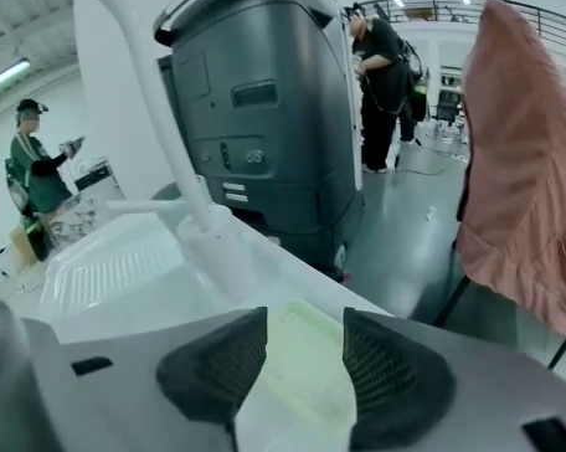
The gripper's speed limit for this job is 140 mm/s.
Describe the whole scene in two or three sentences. The gripper's two dark, textured fingers point over a white surface with a ridged area and a pale pole-like piece rising from it. Behind it stands a large dark machine or cabinet, with a reddish-pink fabric-covered object on the right. Two people are standing in the bright indoor space, one on the left in a green top and one further back in dark clothes.
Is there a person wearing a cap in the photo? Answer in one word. Yes
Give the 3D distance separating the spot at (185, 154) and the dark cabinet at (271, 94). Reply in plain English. Just about 0.359 m.
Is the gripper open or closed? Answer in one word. Open
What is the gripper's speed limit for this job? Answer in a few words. 140 mm/s
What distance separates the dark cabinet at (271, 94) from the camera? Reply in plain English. The dark cabinet at (271, 94) sits about 0.382 m away.
